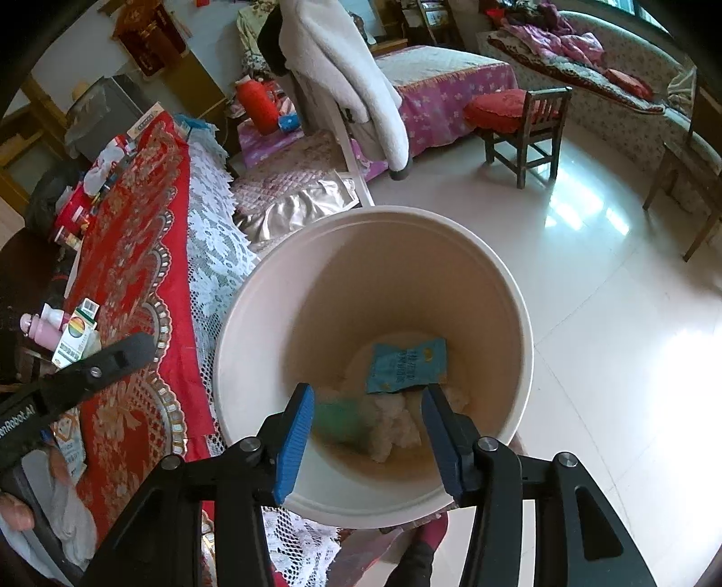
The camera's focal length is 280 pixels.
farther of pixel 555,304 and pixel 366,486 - Pixel 555,304.
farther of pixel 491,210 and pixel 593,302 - Pixel 491,210.
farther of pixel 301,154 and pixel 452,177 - Pixel 452,177.
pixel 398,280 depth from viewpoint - 32 centimetres.
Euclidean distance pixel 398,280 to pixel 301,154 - 72 centimetres.
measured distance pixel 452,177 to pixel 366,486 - 132 centimetres.
